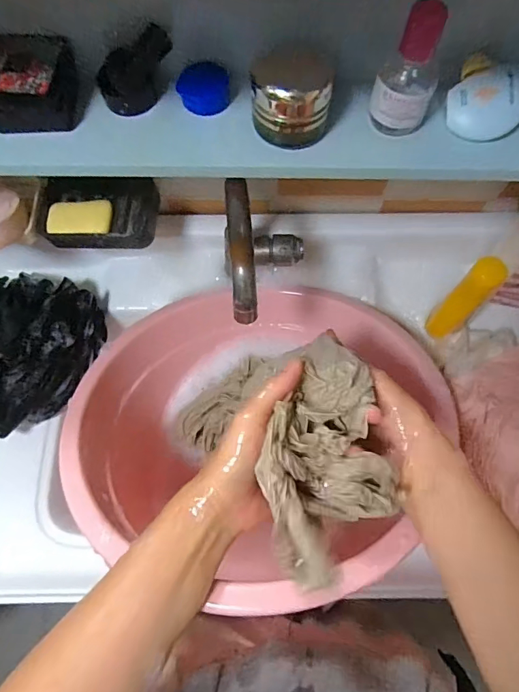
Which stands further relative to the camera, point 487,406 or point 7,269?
point 7,269

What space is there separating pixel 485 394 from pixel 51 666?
48.1 cm

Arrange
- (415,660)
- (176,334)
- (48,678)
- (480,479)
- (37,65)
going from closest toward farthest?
(48,678)
(37,65)
(415,660)
(480,479)
(176,334)

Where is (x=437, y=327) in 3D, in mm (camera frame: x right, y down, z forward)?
(248, -26, 615)

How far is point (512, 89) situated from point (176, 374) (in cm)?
49.1

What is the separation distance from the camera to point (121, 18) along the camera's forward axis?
1.210 ft

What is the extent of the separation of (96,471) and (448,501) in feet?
1.129

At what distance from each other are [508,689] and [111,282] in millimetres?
621

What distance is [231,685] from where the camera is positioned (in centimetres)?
37.0

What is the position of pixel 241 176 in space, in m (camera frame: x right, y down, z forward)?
(-0.018, -0.170, 0.443)

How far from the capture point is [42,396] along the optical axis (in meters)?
0.584

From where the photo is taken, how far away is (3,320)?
0.550m

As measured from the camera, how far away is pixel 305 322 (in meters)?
0.635

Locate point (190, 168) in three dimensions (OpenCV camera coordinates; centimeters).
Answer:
(-6.9, -17.7, 44.0)

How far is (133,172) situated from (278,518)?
352 millimetres

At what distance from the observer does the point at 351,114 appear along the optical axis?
402 millimetres

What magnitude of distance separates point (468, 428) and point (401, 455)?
16.8cm

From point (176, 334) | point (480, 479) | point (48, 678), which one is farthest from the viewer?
point (176, 334)

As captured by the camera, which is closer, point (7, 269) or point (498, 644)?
point (498, 644)

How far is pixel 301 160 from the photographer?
0.420m

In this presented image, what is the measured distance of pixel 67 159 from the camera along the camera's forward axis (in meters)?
0.425

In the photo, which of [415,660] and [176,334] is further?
[176,334]

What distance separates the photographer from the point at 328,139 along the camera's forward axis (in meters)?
0.412
